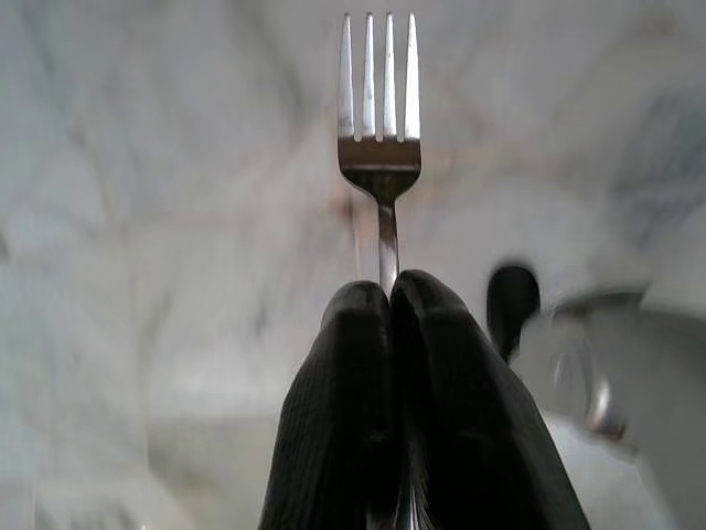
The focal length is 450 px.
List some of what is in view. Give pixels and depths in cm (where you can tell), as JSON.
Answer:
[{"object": "fork", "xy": [380, 157], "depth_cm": 12.6}, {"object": "marble floor", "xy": [167, 221]}]

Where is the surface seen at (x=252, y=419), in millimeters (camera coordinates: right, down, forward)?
(-166, 240, 696)

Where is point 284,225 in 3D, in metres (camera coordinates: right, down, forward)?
(-0.111, -0.059, 0.671)

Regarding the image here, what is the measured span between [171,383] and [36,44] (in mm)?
683

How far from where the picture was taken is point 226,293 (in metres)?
0.69

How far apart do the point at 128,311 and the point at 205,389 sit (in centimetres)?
18.3

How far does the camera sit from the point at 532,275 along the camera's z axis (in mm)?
631

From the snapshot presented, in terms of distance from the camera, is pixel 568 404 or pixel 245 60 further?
pixel 245 60

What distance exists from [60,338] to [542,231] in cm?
81.2

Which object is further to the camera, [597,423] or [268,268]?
[268,268]

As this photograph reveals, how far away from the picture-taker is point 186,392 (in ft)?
2.33

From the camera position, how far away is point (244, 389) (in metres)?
0.69

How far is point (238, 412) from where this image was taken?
2.291ft

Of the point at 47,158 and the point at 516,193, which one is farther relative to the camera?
the point at 47,158

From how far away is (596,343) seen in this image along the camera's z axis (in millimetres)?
260

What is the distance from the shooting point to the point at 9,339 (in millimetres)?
799

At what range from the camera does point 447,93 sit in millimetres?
635

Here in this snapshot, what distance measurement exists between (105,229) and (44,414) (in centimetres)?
35.6
